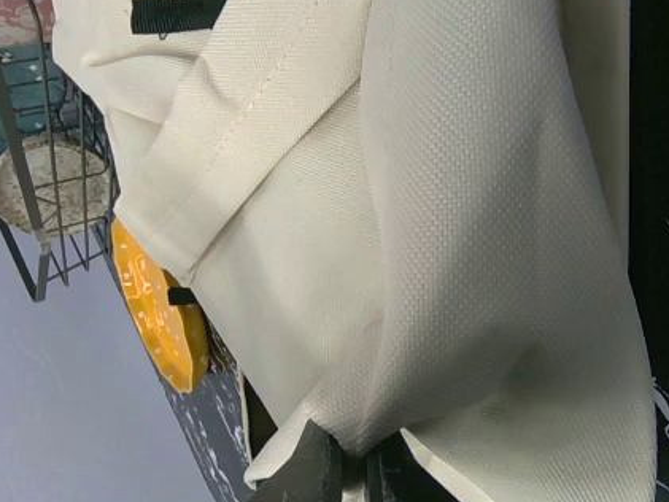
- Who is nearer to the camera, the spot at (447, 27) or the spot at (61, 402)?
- The spot at (447, 27).
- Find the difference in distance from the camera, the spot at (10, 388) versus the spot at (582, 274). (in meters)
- Approx. 0.670m.
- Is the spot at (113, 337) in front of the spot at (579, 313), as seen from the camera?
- No.
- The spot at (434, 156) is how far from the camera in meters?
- Approx. 0.128m.
